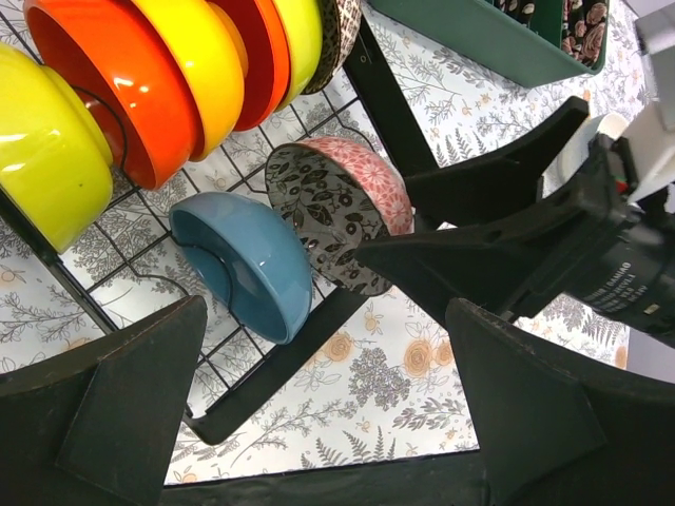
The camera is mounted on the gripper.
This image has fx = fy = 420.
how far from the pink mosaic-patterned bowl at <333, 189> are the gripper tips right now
approximately 14.2 cm

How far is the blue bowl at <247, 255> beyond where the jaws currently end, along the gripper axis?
approximately 6.4 cm

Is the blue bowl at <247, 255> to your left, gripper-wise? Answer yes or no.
yes

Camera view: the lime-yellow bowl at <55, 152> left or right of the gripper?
left

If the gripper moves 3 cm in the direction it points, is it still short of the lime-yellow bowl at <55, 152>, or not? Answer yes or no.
yes

